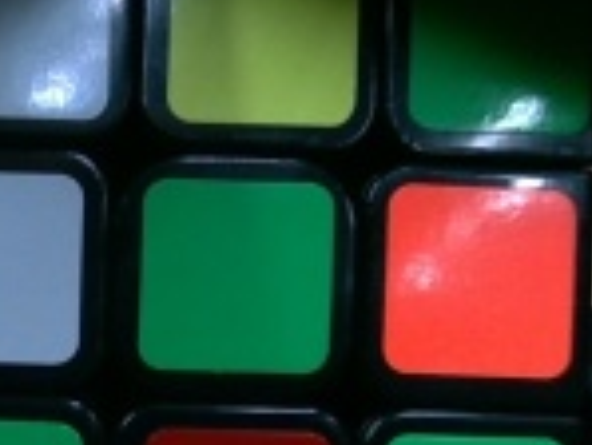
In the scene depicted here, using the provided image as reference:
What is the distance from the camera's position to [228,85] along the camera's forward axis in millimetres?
76

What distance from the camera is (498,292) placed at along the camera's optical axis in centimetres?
8.0

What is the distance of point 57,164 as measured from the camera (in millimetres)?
73

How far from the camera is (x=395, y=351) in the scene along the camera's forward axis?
0.258ft

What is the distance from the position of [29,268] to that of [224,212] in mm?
18

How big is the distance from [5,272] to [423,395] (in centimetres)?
3.8

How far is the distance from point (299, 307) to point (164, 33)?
1.03 inches

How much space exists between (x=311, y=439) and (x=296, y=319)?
0.034 feet

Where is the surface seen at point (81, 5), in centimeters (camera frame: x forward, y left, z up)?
(7.3, 1.8, 1.8)

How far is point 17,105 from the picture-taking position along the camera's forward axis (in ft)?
0.236

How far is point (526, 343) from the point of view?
0.081 metres

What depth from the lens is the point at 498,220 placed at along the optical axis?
0.080 m

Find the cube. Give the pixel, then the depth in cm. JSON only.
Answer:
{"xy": [240, 276], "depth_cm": 7.6}

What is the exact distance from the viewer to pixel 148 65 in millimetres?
74

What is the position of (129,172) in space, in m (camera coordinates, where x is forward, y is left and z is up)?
(0.075, 0.015, 0.004)
